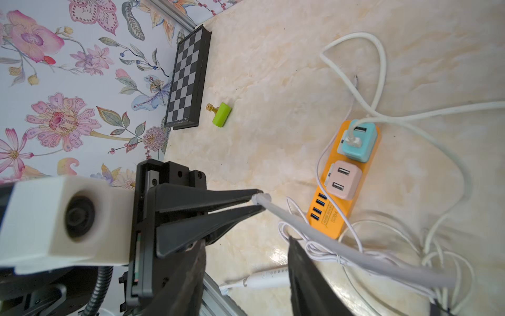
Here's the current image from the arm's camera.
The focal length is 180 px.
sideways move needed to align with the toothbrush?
Right 46 millimeters
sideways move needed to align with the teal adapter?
Right 138 millimeters
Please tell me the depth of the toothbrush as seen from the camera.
~302 millimeters
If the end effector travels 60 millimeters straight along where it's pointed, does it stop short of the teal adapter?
Yes
